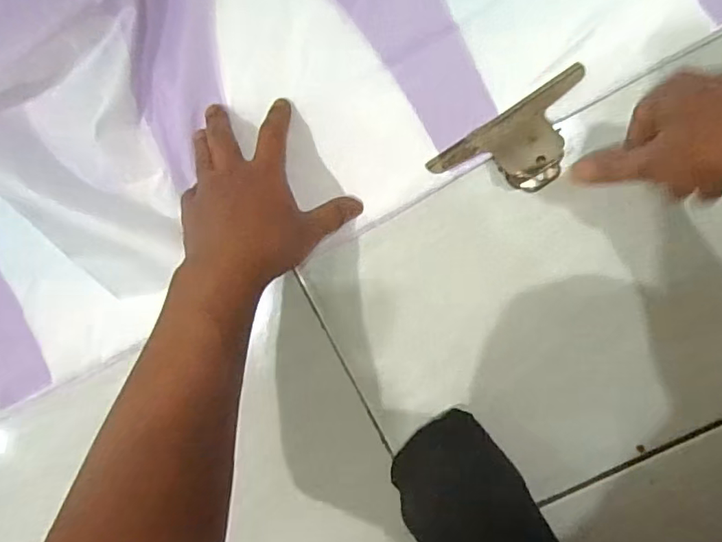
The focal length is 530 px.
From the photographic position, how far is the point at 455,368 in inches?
17.43

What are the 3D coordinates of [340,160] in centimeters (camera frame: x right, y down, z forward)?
(-1.6, -9.1, 43.3)

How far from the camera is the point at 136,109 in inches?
17.30

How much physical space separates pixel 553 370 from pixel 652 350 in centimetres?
8.2

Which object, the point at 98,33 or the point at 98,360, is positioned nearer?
the point at 98,33

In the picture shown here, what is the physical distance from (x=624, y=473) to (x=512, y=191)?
0.837ft

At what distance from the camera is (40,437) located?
501mm

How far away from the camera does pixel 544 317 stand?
434 mm

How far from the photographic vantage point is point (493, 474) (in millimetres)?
442

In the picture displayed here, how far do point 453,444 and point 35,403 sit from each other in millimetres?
365

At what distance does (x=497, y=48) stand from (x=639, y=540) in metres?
0.42

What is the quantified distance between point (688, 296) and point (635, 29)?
0.21 meters

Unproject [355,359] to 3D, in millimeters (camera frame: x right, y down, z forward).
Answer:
(-3, 74, 458)

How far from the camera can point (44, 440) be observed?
0.50m

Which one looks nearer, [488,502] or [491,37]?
[491,37]

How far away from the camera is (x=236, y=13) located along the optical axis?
427 millimetres

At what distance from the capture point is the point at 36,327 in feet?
1.57

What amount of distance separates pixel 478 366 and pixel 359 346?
10.0cm

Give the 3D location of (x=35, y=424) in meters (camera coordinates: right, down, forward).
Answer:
(-0.286, 0.134, 0.497)

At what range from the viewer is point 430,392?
0.45 meters

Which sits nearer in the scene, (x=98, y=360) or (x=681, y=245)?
(x=681, y=245)
